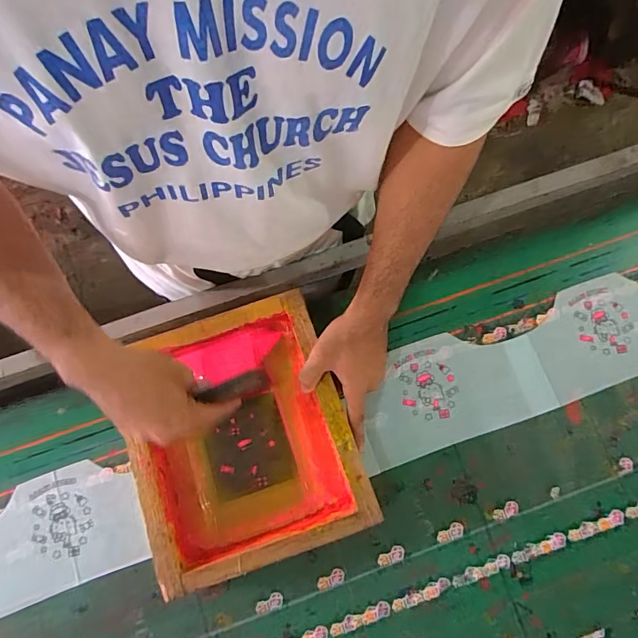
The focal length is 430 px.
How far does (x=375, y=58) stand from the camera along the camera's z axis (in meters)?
0.253

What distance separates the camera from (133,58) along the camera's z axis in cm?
21.5

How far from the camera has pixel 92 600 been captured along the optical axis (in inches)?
20.42

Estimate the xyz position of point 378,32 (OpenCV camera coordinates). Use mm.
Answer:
(33, -156, 235)

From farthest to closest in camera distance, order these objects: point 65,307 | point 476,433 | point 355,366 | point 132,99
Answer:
point 476,433
point 355,366
point 65,307
point 132,99

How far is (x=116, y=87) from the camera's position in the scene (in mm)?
226

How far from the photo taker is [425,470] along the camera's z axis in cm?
54.6

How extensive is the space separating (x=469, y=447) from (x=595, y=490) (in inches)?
6.35

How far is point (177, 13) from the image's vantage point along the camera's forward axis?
0.650 feet

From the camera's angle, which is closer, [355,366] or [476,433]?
[355,366]

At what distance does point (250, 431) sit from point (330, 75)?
1.383ft

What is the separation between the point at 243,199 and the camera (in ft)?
1.141

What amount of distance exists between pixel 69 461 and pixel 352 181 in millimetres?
487

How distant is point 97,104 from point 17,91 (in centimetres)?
3.5

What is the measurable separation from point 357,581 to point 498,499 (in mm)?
199

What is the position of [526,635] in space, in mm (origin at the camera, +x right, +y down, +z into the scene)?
(242, 369, 507)

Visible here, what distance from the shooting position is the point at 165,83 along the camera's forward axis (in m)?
0.236

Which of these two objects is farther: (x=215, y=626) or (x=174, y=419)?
(x=215, y=626)

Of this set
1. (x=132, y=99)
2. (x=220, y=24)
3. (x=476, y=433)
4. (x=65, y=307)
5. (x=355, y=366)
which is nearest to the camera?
(x=220, y=24)

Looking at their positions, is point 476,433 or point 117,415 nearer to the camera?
point 117,415

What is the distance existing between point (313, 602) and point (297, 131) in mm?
513

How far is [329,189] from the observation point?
15.99 inches

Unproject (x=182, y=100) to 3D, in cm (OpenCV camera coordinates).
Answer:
(-7.9, -12.6, 25.0)
